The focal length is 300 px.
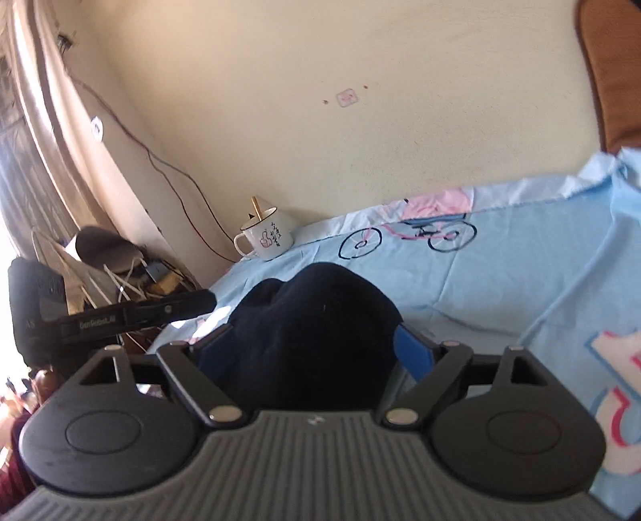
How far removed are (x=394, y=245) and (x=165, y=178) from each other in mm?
690

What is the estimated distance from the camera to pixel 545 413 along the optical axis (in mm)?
46

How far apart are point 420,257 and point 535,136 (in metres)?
0.23

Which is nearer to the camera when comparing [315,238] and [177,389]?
[177,389]

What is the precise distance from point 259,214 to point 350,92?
12.58 inches

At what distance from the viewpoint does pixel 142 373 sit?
0.252 ft

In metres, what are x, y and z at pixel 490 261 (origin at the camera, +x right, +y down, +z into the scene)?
(0.161, -0.001, 0.246)

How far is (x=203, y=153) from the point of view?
66.1 cm

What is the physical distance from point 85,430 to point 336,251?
412 mm

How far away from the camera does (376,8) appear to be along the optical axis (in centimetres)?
28.2

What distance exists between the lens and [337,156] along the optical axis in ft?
1.56

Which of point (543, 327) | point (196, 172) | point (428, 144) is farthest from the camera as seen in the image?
point (196, 172)

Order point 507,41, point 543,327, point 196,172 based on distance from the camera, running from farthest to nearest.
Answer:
point 196,172 > point 507,41 > point 543,327

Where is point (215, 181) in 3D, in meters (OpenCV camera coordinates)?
(-0.256, -0.202, 0.704)

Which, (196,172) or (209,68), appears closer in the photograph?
(209,68)

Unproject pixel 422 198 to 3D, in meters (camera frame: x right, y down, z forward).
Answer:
(0.160, -0.097, 0.427)

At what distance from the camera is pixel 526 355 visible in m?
0.07

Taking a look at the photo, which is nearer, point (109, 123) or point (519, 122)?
point (519, 122)

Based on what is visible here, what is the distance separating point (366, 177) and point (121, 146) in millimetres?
679

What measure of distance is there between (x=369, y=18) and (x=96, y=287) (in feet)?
2.78

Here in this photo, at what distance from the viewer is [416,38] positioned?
0.940 ft

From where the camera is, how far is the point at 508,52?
23.2 cm

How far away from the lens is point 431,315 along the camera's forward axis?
23.0 cm
